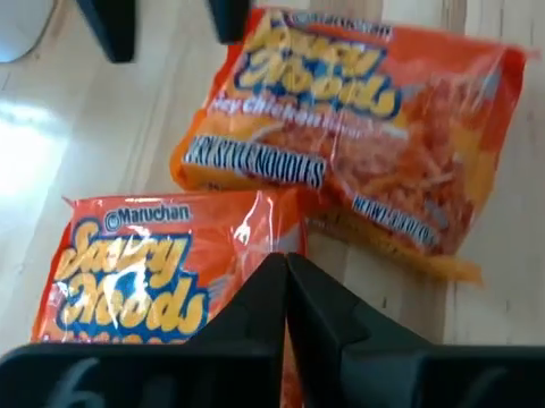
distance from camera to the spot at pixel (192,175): 16.3 cm
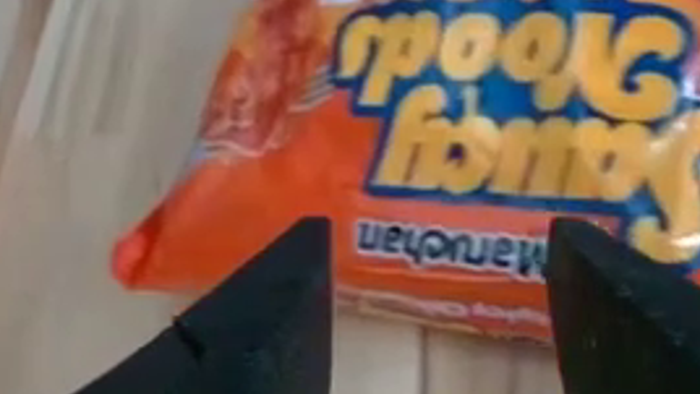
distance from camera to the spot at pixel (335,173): 17.8 cm
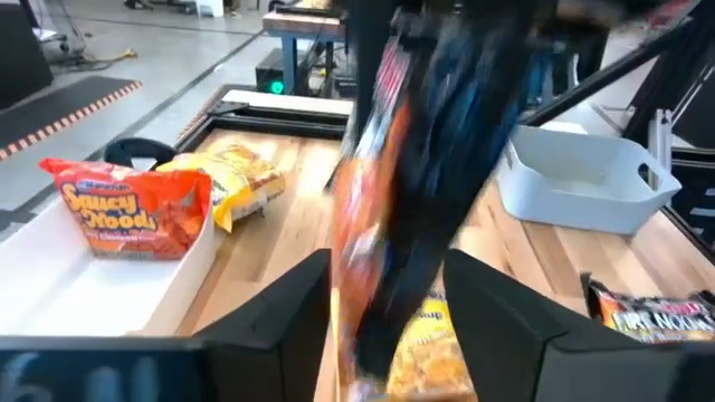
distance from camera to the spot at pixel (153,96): 296.0 cm
